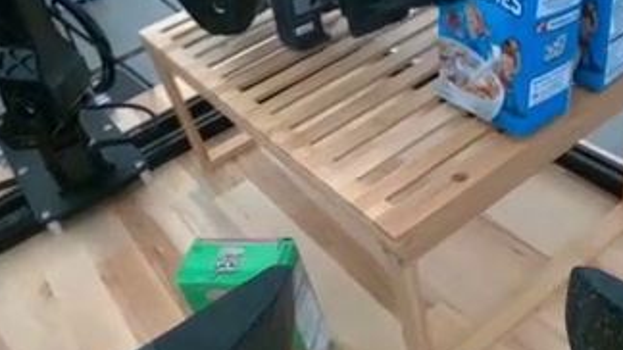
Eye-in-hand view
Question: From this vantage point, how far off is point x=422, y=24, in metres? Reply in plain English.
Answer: From where the picture was taken, point x=422, y=24 is about 0.504 metres away.

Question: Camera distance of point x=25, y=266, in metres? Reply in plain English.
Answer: The camera sees point x=25, y=266 at a depth of 0.658 metres.

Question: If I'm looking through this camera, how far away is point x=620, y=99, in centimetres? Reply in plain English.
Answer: Point x=620, y=99 appears at a camera distance of 39.6 centimetres.

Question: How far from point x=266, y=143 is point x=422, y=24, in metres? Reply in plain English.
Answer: Point x=422, y=24 and point x=266, y=143 are 0.170 metres apart.

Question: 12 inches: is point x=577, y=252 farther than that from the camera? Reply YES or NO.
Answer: YES

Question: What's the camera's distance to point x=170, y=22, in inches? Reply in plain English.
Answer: The camera sees point x=170, y=22 at a depth of 24.5 inches.

